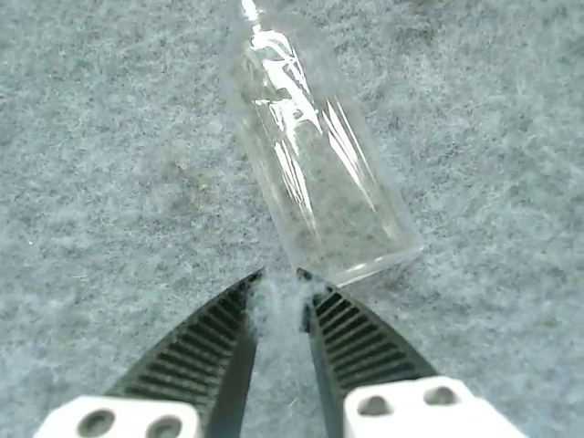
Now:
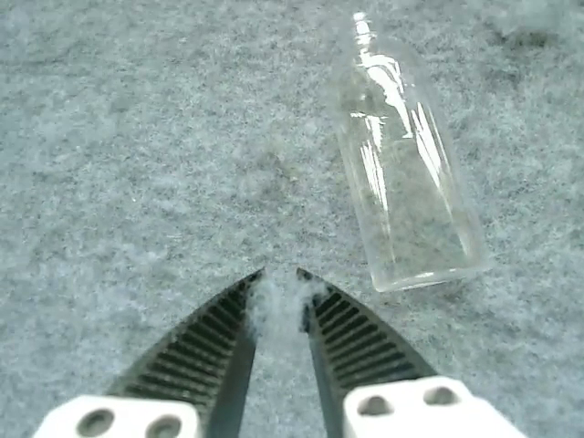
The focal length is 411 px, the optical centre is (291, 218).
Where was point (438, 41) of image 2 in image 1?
[340, 8]
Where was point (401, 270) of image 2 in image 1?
[335, 266]
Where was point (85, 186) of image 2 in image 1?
out of view
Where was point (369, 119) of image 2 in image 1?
[273, 105]
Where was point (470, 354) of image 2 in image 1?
[423, 343]
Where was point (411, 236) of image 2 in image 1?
[340, 226]
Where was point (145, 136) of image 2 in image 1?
[34, 168]
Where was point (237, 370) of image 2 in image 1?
on the gripper
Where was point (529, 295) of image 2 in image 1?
[476, 266]
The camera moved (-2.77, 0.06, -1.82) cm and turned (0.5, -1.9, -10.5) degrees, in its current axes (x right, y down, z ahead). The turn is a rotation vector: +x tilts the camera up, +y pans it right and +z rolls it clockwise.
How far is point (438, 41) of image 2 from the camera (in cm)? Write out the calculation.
In image 1: (340, 8)
Lens distortion: small
With the camera's turn undone = (340, 8) rotated by (-0.5, 1.9, 10.5) degrees = (391, 25)
Shift in x = 391 - 438 = -47 px
Pixels from centre = 391 - 291 = 100 px
Depth = (focal length * move right - pixels from centre * move ahead) / shift = (411 * (-2.77) - 100 * (-1.82)) / (-47) = (-1138.47 - (-182)) / (-47) = -956.47 / (-47) = 20.4 cm
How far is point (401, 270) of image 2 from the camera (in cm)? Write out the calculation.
In image 1: (335, 266)
Lens distortion: small
With the camera's turn undone = (335, 266) rotated by (-0.5, 1.9, 10.5) degrees = (339, 278)
Shift in x = 339 - 401 = -62 px
Pixels from centre = 339 - 291 = 48 px
Depth = (focal length * move right - pixels from centre * move ahead) / shift = (411 * (-2.77) - 48 * (-1.82)) / (-62) = (-1138.47 - (-87.36)) / (-62) = -1051.11 / (-62) = 17.0 cm
